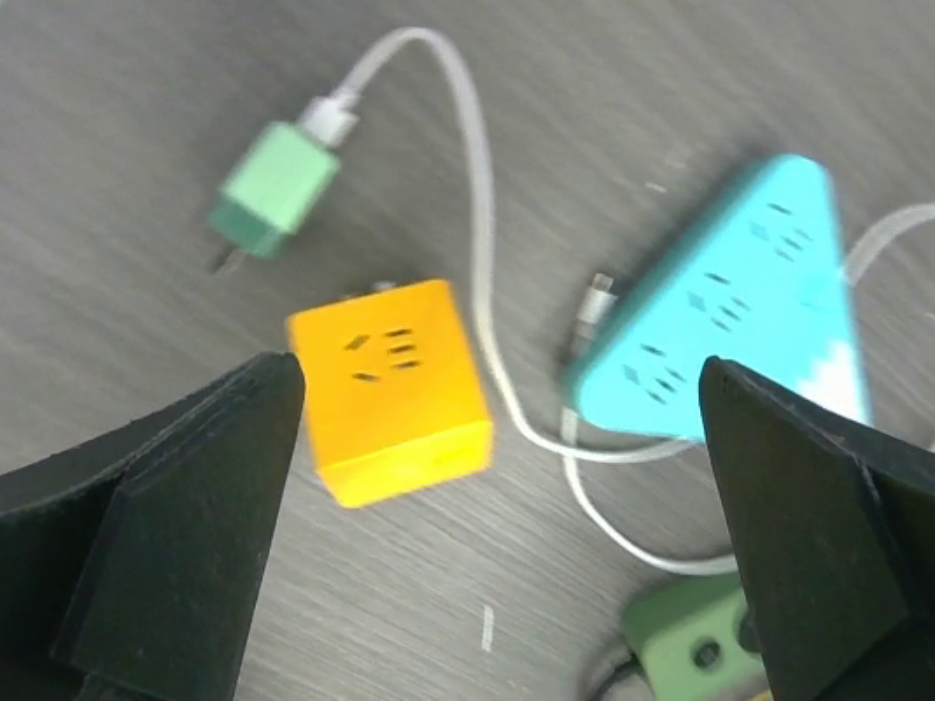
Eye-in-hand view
I need to know whether the pale teal-and-white plug adapter at (267, 197) is narrow enough for fingers that open to 40 millimeters. Is it? True or false?
true
To head to the pale teal-and-white plug adapter at (267, 197), should the yellow cube at (396, 407) move down or up in the image?
up
For horizontal centring in the photo, must the pale teal-and-white plug adapter at (267, 197) travel left or right?
right
